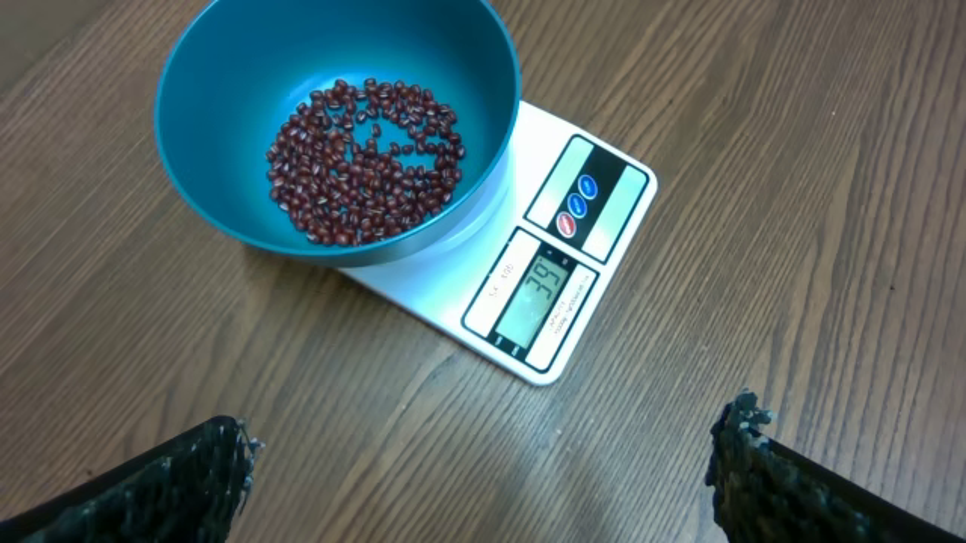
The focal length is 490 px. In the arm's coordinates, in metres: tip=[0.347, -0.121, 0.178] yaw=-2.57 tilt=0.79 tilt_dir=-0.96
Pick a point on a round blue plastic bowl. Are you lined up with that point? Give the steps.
Round blue plastic bowl: at (263, 52)
Going straight down, the gripper lands at: (494, 445)
Offset right in the image ≈ -0.125 m
Offset up in the image ≈ 0.201 m
Image right, in the arm's axes = (cos(yaw), sin(yaw)) = (cos(-2.57), sin(-2.57)) = (-0.841, -0.541)
Image up, in the arm's axes = (-sin(yaw), cos(yaw)) = (0.541, -0.841)
Move = offset right × image right + offset up × image up = -0.125 × (-0.841, -0.541) + 0.201 × (0.541, -0.841) = (0.214, -0.101) m
New position = tip + move = (0.347, -0.121) + (0.214, -0.101) = (0.561, -0.222) m
Length of the move = √(0.214² + (-0.101)²) = 0.237 m
Lined up (within 0.02 m)? 0.237 ≥ 0.02, so no
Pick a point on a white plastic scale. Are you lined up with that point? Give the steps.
White plastic scale: at (504, 284)
Going straight down, the gripper lands at: (494, 445)
Offset right in the image ≈ 0.006 m
Offset up in the image ≈ 0.087 m
Image right, in the arm's axes = (cos(yaw), sin(yaw)) = (cos(-2.57), sin(-2.57)) = (-0.841, -0.541)
Image up, in the arm's axes = (-sin(yaw), cos(yaw)) = (0.541, -0.841)
Move = offset right × image right + offset up × image up = 0.006 × (-0.841, -0.541) + 0.087 × (0.541, -0.841) = (0.042, -0.076) m
New position = tip + move = (0.347, -0.121) + (0.042, -0.076) = (0.389, -0.197) m
Length of the move = √(0.042² + (-0.076)²) = 0.087 m
Lined up (within 0.02 m)? 0.087 ≥ 0.02, so no
